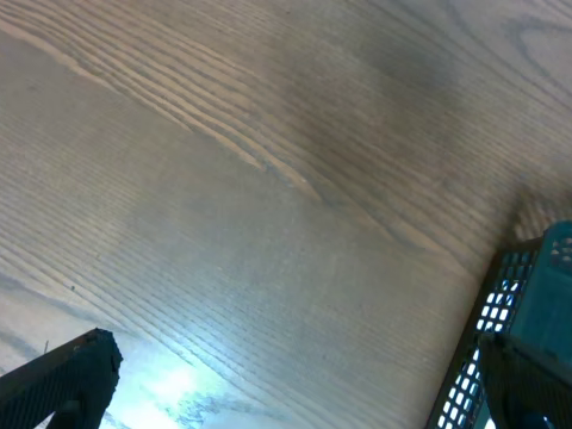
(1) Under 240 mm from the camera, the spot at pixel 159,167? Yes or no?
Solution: no
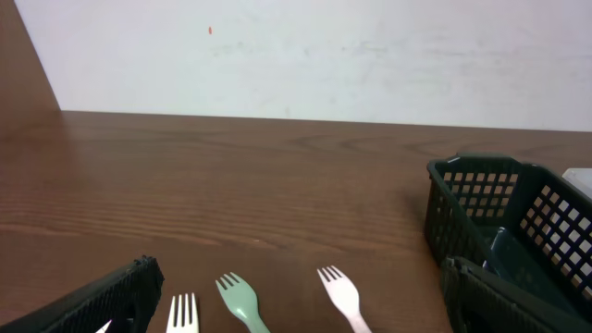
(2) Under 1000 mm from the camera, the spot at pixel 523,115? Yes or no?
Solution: yes
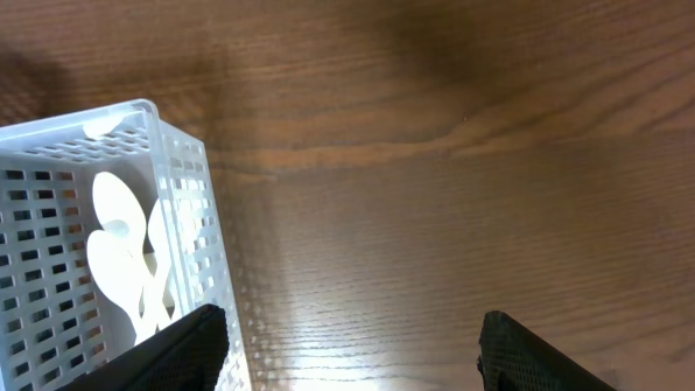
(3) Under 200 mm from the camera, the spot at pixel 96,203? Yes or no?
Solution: no
